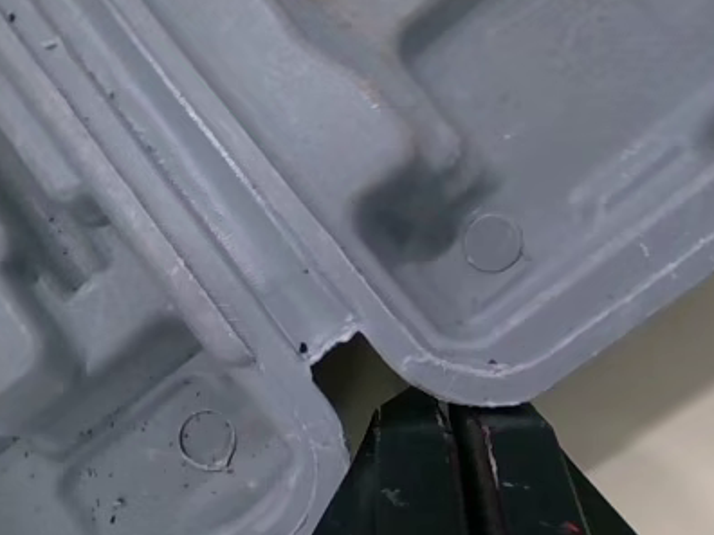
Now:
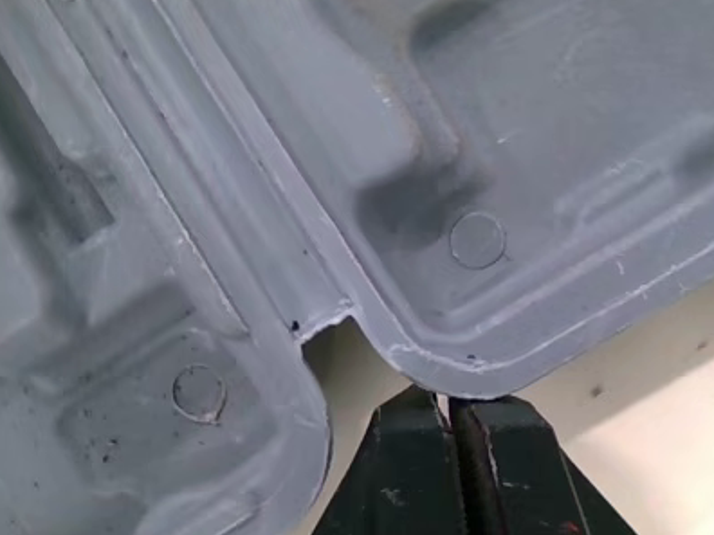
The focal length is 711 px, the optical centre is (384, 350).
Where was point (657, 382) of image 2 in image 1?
hidden
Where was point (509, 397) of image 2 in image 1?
on the gripper
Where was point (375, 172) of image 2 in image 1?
moved
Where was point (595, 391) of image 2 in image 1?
out of view
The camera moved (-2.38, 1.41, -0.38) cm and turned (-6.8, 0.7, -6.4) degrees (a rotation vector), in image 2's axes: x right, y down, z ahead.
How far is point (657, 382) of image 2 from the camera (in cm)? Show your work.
Match in image 1: hidden, so can't triangulate
Estimated depth: about 13.3 cm
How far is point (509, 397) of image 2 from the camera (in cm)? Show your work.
Match in image 1: it moves with the camera, so can't triangulate
Estimated depth: about 8.8 cm
